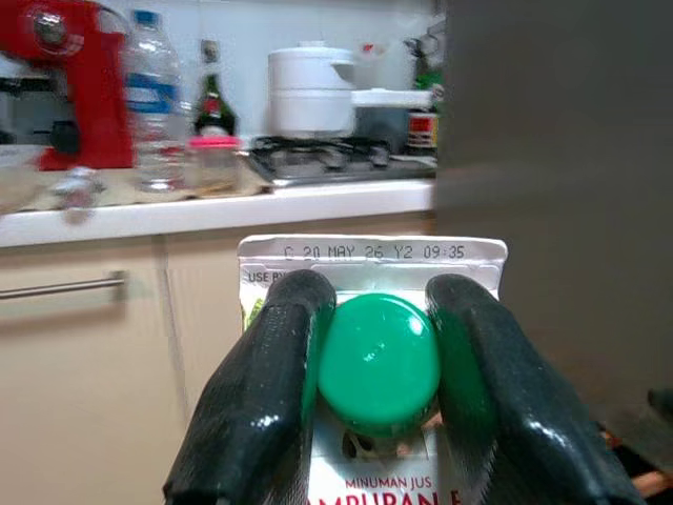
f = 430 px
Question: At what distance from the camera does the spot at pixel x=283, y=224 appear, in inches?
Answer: 22.7 in

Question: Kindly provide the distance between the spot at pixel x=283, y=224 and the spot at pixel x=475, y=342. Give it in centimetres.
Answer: 51.8 cm

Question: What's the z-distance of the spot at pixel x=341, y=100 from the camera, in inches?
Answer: 34.5 in

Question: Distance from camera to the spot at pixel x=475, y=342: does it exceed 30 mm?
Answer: yes

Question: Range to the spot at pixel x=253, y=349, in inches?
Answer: 2.6 in

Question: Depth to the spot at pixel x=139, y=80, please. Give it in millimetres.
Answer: 516 mm

